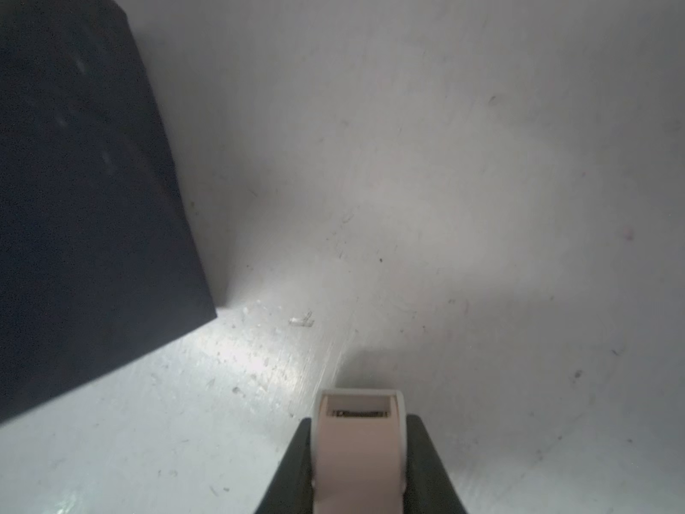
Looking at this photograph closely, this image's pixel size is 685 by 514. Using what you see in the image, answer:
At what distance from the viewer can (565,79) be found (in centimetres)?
9.1

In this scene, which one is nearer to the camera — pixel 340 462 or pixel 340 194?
pixel 340 462

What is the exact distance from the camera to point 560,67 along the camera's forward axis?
0.091 m

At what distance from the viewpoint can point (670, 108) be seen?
0.293 feet

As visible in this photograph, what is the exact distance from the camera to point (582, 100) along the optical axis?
91 millimetres

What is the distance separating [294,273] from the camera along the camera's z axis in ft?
0.326

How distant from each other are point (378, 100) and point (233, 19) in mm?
54

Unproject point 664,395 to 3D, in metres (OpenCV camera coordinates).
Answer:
(0.107, 0.043, 0.092)

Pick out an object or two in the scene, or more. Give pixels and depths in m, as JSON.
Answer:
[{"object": "stapler", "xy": [358, 445], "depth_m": 0.072}]

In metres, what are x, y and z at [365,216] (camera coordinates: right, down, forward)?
(0.008, -0.012, 0.097)

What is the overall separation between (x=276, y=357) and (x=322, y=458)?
3.8cm

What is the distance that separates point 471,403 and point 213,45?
14.2cm

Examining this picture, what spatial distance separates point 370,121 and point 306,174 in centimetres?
2.6

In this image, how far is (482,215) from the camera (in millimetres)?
95

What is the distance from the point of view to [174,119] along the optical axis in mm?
100

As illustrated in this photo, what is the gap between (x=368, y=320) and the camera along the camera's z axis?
9.8 centimetres

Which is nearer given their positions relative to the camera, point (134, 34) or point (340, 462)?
point (340, 462)
